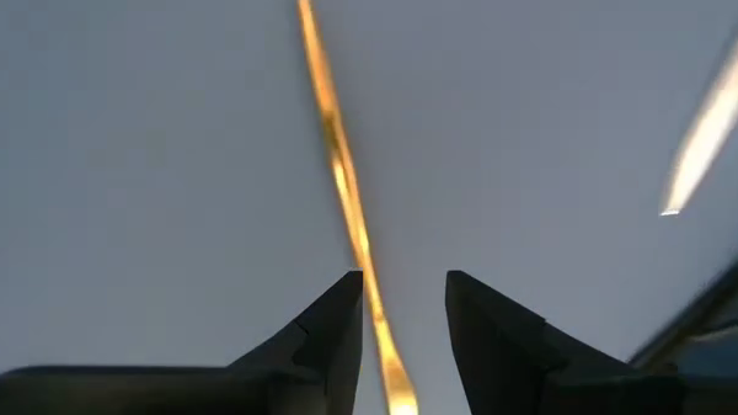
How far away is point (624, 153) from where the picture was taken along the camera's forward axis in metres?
0.198

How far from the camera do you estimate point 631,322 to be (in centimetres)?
23.9

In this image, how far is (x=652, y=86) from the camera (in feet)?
0.625

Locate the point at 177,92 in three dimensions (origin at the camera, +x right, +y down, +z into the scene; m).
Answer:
(-0.069, -0.041, 0.143)

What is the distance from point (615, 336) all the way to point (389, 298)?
15.3 cm

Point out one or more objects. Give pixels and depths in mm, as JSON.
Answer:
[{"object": "orange-brown utensil", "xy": [340, 176], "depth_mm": 161}]

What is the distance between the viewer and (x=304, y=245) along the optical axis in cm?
17.3

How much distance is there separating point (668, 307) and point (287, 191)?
242 mm

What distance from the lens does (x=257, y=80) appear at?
0.488 feet

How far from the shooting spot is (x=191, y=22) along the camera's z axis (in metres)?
0.138

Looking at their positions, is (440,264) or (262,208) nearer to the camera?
(262,208)

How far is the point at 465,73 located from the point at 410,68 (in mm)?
24

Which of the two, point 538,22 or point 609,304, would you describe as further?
point 609,304

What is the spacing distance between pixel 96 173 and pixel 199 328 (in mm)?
76

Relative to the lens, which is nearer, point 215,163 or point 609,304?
point 215,163

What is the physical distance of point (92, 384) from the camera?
35 millimetres

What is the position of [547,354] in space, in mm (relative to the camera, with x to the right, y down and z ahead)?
(28, 23, 62)

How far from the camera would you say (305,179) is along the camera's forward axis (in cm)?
16.4
